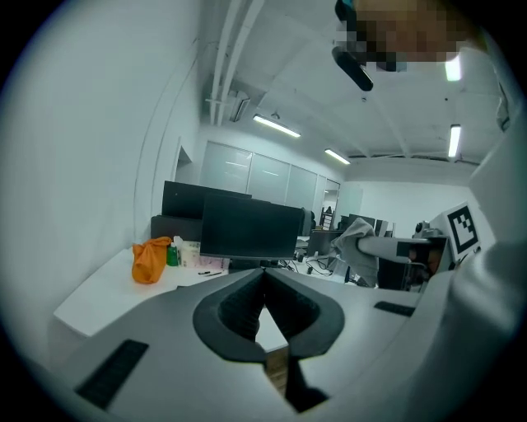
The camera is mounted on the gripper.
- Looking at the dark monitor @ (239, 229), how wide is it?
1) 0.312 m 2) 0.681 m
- 1
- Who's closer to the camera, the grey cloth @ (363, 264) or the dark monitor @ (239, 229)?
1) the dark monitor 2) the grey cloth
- 2
